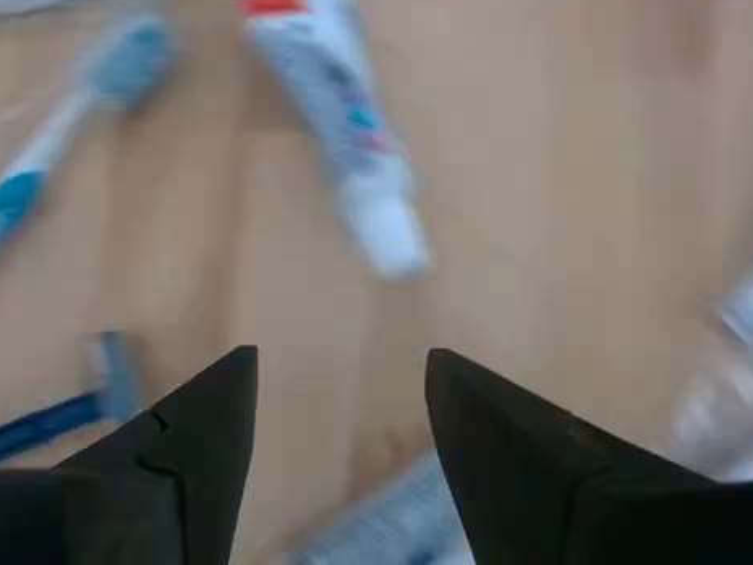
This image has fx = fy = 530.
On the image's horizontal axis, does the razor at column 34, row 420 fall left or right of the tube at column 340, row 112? left
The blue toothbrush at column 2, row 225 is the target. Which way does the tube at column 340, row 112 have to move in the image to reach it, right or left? left
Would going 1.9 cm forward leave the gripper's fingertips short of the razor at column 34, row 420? Yes.
